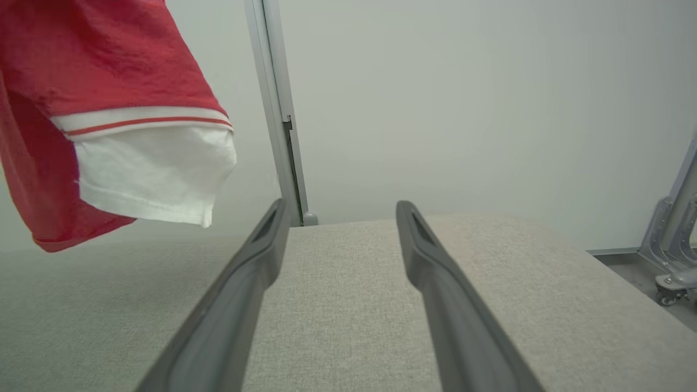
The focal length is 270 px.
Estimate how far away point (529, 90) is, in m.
0.59
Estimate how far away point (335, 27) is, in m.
0.54
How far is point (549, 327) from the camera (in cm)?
22.2
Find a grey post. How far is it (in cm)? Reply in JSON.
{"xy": [275, 109], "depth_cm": 61.1}
